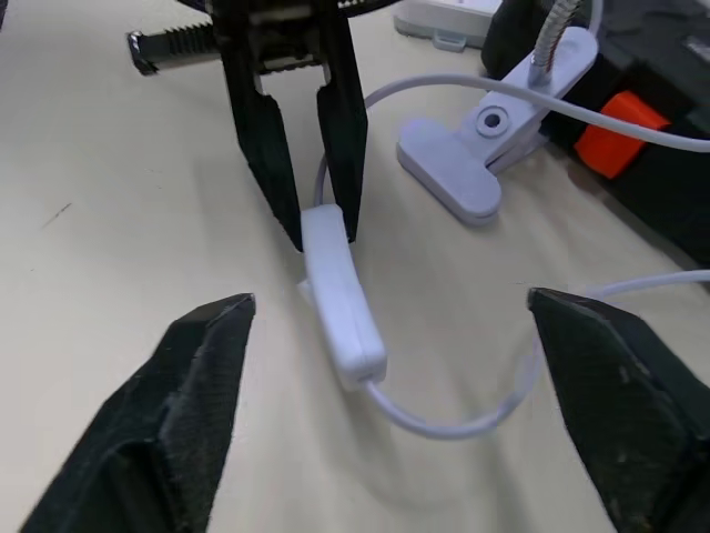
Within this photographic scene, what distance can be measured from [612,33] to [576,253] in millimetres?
129

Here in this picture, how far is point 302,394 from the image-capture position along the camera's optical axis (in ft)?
0.589

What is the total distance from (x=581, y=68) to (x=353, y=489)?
24.6cm

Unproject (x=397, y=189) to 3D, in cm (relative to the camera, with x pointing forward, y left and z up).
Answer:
(24.7, -2.8, 4.3)

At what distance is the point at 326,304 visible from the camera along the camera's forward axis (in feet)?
0.402

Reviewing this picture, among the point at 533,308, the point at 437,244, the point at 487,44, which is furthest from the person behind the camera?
the point at 487,44

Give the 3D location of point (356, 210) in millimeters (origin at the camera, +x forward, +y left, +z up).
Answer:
(167, -3, 21)

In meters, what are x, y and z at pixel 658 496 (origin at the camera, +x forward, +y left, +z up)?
(0.061, -0.044, -0.033)

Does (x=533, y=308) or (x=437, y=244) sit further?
(x=437, y=244)

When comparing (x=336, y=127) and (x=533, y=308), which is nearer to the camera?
(x=533, y=308)

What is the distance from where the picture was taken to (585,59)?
24.2 centimetres

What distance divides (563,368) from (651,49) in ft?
0.813

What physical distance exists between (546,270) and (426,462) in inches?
5.00

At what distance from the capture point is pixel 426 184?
9.71 inches

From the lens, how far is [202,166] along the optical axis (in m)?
0.235

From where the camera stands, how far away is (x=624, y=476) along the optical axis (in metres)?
0.068

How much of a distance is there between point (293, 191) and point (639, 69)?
216 mm

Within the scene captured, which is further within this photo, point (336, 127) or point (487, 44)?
point (487, 44)

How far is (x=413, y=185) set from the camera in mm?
251

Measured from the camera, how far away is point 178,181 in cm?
22.8

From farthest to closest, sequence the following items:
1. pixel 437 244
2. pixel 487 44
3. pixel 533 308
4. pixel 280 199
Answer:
pixel 487 44
pixel 437 244
pixel 280 199
pixel 533 308

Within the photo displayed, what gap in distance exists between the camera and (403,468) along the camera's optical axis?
0.557 ft

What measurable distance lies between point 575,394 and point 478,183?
0.565 ft
